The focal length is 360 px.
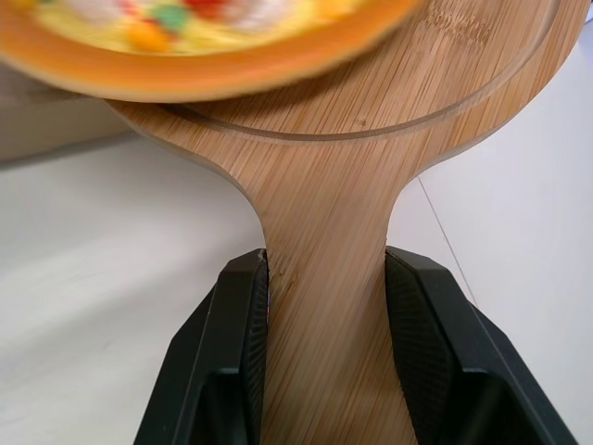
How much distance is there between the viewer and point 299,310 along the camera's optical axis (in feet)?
0.297

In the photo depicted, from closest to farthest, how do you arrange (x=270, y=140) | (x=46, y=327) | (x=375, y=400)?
(x=375, y=400)
(x=270, y=140)
(x=46, y=327)

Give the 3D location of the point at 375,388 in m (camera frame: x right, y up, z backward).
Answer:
(0.019, -0.039, -0.086)

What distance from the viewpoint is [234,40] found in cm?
10.2

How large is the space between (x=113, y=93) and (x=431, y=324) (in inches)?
3.53

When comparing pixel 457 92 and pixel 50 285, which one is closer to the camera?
pixel 457 92

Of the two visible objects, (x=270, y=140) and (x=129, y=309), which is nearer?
(x=270, y=140)

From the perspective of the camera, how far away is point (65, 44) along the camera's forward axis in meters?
0.093

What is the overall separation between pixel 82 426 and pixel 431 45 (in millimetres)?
186

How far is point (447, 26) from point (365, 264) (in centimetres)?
8.6

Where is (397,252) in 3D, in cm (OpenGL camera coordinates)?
(2.6, -0.7, -9.4)

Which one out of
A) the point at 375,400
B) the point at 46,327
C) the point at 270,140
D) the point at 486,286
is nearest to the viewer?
the point at 375,400

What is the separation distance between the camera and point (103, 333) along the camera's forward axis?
0.149m

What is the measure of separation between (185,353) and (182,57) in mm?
76

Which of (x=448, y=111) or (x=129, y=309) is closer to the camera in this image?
(x=448, y=111)

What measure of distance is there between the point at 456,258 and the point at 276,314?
195mm

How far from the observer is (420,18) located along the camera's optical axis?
11.9cm

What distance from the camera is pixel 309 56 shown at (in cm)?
9.9

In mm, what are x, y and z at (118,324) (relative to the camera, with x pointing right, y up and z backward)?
(-75, -41, -152)

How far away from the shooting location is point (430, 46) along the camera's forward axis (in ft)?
0.383

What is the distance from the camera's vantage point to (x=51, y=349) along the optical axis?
14.0cm

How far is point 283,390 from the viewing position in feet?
0.281

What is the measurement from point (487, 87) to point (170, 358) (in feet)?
0.389
